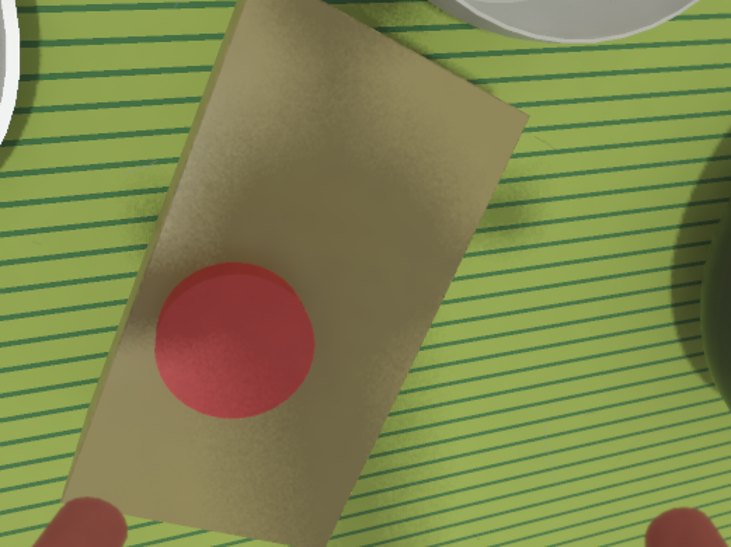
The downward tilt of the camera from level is 69 deg.
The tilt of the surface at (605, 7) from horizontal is 74 deg.
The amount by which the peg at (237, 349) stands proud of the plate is 1.2cm.
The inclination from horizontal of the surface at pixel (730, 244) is 80 deg.
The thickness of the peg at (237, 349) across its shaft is 4.2cm.
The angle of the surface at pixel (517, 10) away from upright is 27 deg.
